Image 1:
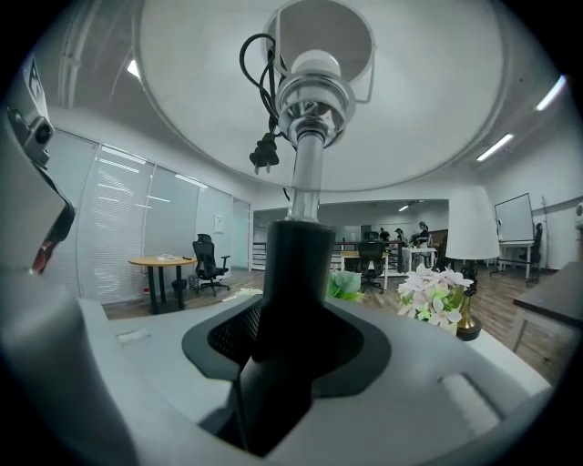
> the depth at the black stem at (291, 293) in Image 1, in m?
The black stem at (291, 293) in Image 1 sits about 0.07 meters away.
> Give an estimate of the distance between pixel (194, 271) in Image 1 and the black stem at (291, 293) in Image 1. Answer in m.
My estimate is 3.21 meters.
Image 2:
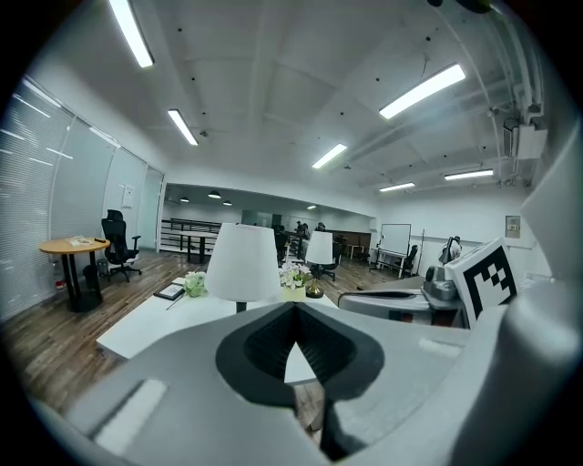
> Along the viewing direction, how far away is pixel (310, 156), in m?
Depth: 3.89 meters.
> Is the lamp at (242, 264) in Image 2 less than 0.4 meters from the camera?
Yes
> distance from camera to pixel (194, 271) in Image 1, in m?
2.46 meters.
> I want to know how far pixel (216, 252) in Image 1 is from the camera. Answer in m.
Pixel (216, 252) in Image 1 sits about 3.11 meters away.
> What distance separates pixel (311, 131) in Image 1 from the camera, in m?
0.08 meters or so.
